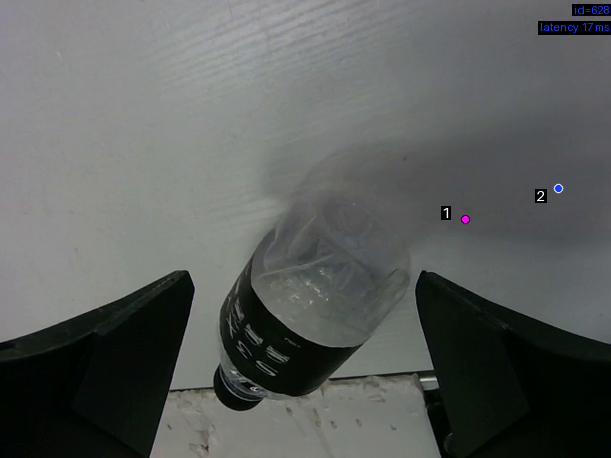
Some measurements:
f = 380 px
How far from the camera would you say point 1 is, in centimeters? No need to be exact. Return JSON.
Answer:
{"value_cm": 17}
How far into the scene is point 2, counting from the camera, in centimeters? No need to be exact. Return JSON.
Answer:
{"value_cm": 15}
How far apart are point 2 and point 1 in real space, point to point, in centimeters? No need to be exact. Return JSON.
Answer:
{"value_cm": 4}
